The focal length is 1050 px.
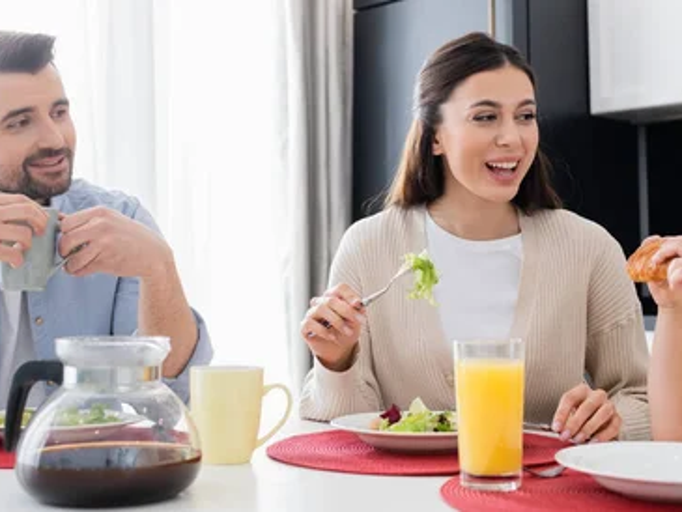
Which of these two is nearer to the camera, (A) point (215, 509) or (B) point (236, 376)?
(A) point (215, 509)

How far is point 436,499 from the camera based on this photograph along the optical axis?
0.97 m

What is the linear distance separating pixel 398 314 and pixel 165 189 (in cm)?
159

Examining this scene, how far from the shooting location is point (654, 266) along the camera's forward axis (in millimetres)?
1306

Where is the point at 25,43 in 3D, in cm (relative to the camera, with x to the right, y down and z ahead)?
(-53, -35, 178)

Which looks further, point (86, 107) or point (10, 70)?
point (86, 107)

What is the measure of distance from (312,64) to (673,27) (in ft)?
3.91

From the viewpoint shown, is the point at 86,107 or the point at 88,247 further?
the point at 86,107

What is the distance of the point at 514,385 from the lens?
1019mm

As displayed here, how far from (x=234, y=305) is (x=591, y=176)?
1.27m

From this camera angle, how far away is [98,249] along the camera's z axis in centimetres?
141

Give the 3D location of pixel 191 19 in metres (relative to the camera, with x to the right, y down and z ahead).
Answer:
(-0.47, -0.74, 3.33)

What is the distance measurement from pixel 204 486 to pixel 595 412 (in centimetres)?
53

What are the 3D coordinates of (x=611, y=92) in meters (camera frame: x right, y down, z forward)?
(0.91, -0.55, 3.48)

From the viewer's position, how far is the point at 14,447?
102 centimetres

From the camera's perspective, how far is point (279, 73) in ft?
11.5

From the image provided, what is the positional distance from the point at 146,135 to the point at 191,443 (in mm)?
2282

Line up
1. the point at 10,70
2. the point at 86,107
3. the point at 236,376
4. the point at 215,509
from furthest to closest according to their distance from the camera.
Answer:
the point at 86,107, the point at 10,70, the point at 236,376, the point at 215,509

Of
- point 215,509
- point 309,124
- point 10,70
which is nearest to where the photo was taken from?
point 215,509

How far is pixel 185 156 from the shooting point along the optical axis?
3288mm

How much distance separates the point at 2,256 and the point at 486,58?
0.98 m

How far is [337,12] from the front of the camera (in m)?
3.66

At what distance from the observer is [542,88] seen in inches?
135
